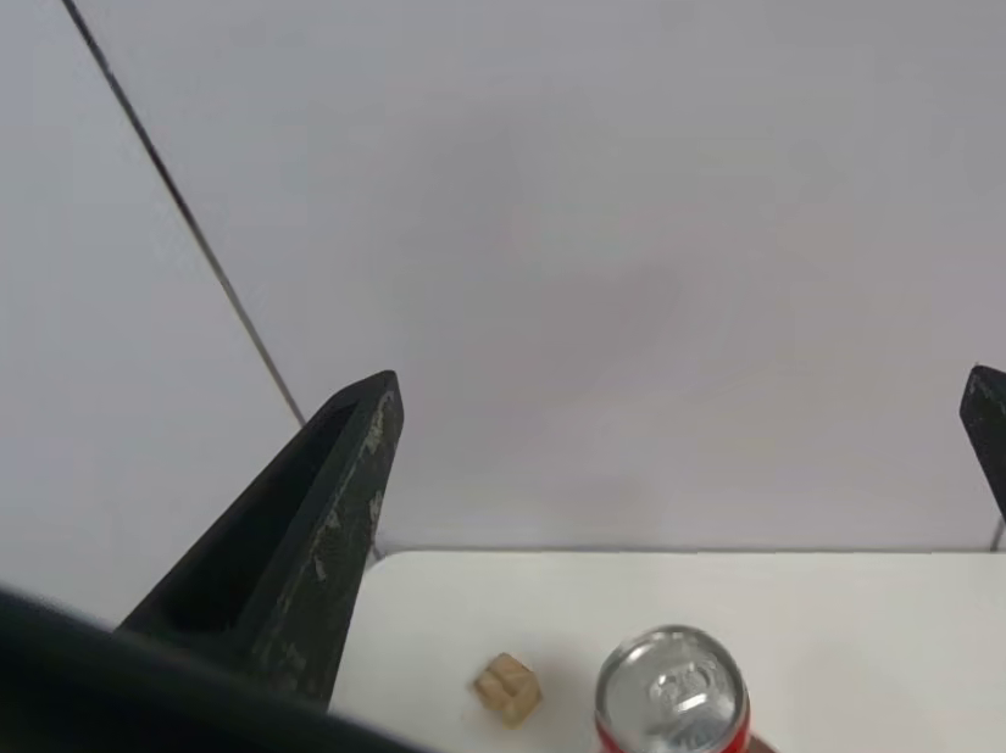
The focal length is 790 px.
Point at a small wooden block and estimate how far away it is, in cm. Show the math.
Position in the image: (507, 692)
Opposite edges: (485, 667), (531, 711)
Apparent size = sqrt((531 - 485)^2 + (711 - 667)^2) = 64 px
True size ≈ 3.6 cm
Depth = focal length * true size / apparent size = 790 * 3.6 / 64 = 44.4 cm
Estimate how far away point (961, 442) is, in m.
0.42
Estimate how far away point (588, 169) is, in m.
0.33
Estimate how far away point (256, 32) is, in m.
0.31
